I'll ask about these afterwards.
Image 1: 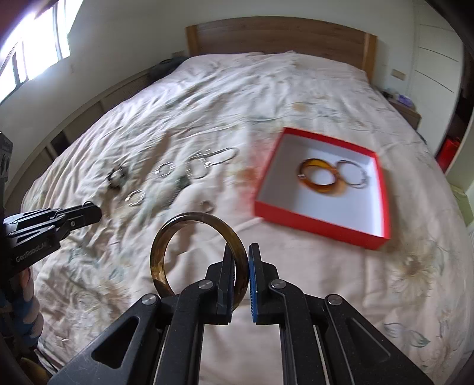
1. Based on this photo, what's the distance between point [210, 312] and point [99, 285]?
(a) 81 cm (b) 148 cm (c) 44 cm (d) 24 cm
d
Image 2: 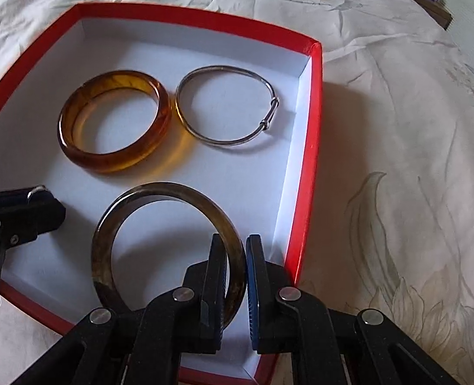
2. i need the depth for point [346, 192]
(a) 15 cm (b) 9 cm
a
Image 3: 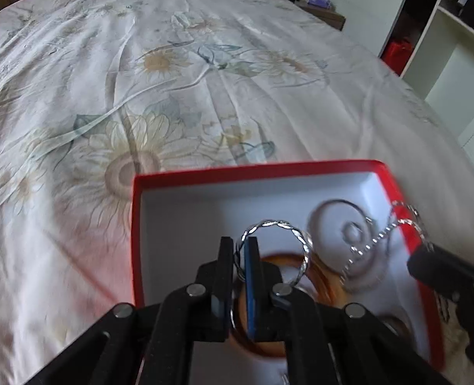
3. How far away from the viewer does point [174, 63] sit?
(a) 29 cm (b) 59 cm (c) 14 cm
a
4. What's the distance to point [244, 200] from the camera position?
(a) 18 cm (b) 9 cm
a
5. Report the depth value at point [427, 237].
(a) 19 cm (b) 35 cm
a
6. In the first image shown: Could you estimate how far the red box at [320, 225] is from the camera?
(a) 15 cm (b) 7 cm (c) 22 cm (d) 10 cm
c
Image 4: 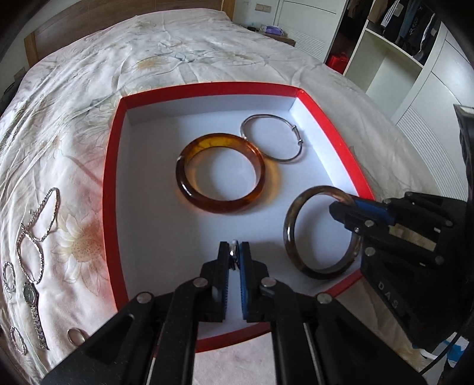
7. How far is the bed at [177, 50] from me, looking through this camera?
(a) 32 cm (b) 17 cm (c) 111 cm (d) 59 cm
a
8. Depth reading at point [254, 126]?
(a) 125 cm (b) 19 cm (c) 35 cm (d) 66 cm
b
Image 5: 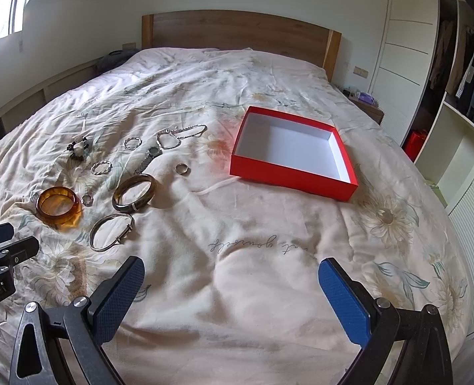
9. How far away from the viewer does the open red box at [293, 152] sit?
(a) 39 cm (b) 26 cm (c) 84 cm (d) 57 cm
a
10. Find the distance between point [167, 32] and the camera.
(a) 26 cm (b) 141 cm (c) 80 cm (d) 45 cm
b
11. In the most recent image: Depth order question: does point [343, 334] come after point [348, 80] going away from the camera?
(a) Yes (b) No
b
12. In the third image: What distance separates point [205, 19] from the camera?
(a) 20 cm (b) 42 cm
b
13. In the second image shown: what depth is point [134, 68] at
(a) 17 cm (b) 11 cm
a
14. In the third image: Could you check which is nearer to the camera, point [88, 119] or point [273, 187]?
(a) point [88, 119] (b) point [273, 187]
b
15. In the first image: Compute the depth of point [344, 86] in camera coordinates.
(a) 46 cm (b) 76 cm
b
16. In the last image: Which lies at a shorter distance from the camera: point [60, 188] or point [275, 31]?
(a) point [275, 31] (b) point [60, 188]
b
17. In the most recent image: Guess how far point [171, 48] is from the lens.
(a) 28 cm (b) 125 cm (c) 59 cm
b
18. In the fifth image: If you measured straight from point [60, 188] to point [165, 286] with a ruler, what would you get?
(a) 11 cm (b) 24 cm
b
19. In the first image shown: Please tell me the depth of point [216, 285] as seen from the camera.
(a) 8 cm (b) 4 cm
a
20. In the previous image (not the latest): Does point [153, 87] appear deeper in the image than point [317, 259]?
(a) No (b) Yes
b
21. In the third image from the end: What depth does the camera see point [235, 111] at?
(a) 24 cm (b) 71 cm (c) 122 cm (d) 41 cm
a
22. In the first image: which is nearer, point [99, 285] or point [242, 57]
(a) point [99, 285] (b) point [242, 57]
a
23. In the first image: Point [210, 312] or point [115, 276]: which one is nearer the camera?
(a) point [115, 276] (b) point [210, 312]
b
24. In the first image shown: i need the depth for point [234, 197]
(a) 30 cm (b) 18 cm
a
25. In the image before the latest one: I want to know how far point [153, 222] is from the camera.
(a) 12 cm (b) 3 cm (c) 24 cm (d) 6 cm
a
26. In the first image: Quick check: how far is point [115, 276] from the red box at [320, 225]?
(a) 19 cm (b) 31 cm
b
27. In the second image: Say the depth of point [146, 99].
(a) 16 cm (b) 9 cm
a
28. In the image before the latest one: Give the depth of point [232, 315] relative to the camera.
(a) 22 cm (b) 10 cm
b
